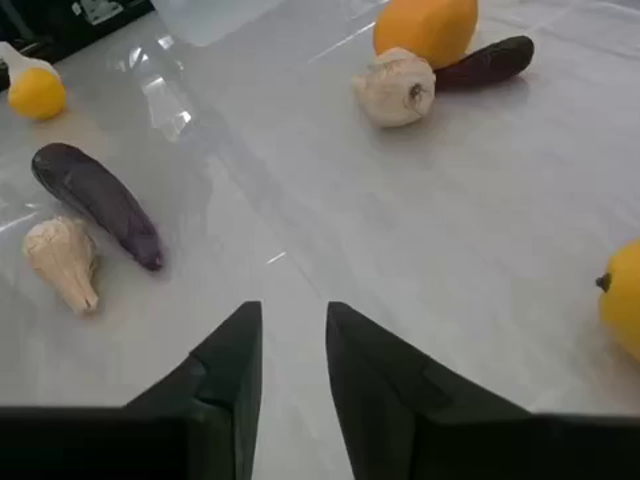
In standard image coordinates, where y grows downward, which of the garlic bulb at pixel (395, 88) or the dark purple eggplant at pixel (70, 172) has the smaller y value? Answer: the garlic bulb
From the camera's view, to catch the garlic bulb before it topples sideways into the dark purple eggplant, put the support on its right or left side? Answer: left
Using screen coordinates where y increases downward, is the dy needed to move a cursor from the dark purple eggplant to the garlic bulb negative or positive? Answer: negative
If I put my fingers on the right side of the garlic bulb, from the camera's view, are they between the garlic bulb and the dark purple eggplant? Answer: no
